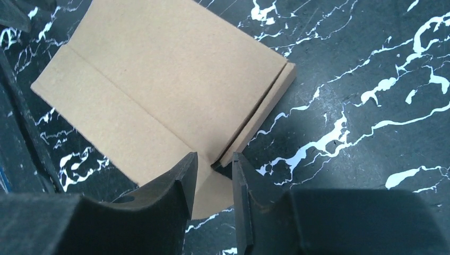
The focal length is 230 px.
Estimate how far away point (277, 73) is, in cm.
15.9
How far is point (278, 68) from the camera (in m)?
0.159
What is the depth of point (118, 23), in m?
0.192
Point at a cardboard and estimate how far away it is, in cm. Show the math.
Position in the image: (166, 85)
Edges: (118, 167), (213, 14)
Size in the image = sqrt((213 - 118)**2 + (167 - 14)**2) = 180 px
Actual size ~ 14.0 cm
Depth = focal length * actual size / size in the image = 230 * 14.0 / 180 = 17.9 cm
